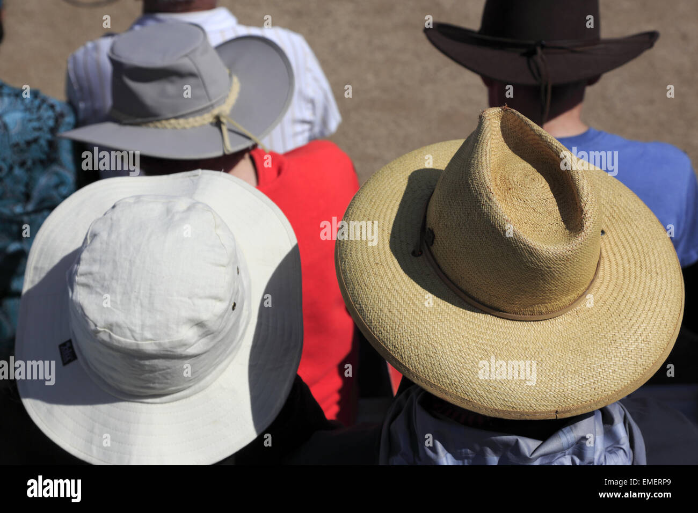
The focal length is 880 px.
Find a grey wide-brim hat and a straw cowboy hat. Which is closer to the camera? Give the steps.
Grey wide-brim hat: at (191, 93), depth ~ 121.9 cm
Straw cowboy hat: at (511, 275), depth ~ 85.2 cm
Comparison: 85.2 < 121.9
Answer: straw cowboy hat
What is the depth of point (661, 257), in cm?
94.5
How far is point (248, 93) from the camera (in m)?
1.356
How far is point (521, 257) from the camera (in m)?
0.835
